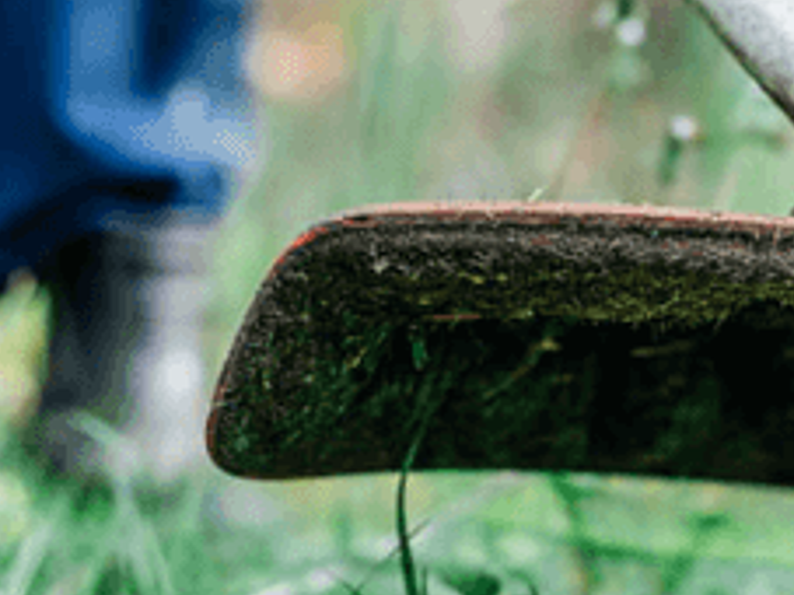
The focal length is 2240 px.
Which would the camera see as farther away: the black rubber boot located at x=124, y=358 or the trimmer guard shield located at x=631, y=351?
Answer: The black rubber boot.
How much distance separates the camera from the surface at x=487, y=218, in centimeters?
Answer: Approximately 67.5cm.
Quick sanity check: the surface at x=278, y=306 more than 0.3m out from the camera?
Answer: Yes.
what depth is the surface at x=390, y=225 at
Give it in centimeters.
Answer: Approximately 68.1cm.
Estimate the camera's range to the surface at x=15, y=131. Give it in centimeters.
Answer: Approximately 122.1cm.
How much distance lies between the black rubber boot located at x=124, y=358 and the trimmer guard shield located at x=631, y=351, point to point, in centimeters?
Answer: Approximately 49.2cm.
